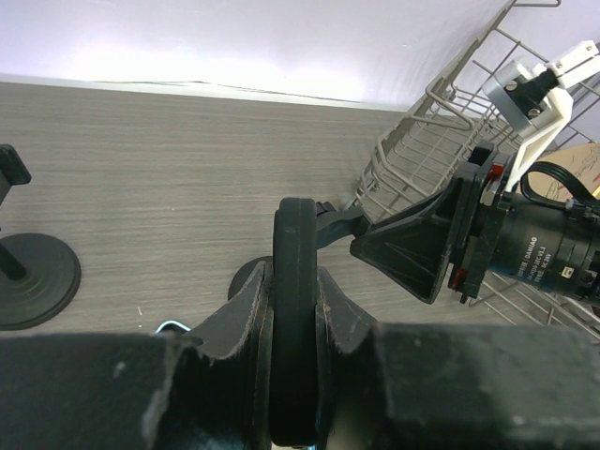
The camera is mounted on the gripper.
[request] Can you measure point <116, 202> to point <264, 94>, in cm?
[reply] 33.2 centimetres
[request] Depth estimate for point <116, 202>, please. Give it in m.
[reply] 0.485 metres
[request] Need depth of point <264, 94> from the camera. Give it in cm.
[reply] 67.1 centimetres
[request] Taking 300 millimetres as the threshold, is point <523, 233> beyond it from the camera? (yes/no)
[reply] no
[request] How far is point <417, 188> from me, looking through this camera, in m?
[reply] 0.417 metres
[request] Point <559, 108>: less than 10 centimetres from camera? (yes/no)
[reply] no
